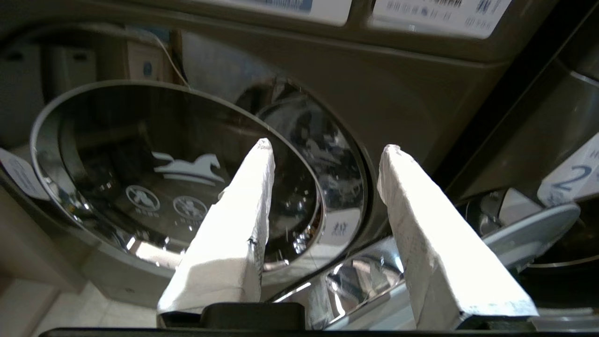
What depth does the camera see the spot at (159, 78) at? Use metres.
0.276 metres
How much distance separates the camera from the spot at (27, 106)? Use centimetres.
29.7 centimetres
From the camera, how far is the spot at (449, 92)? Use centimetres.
28.4 centimetres
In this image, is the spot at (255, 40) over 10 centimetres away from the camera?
Yes
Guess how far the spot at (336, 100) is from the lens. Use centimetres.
29.0 centimetres
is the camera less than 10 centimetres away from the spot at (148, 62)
No
